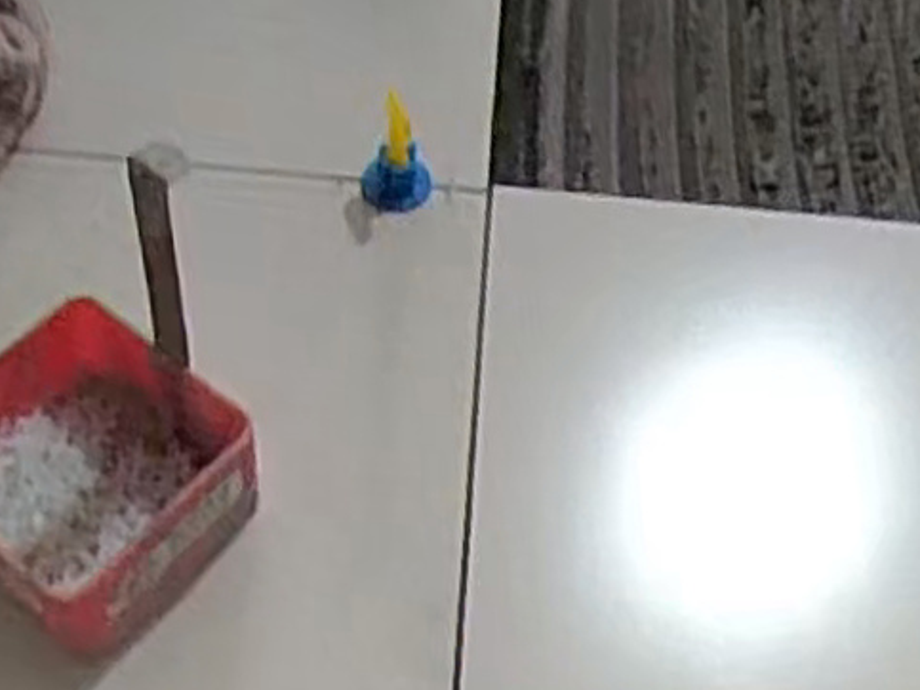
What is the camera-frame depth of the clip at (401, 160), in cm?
67.2
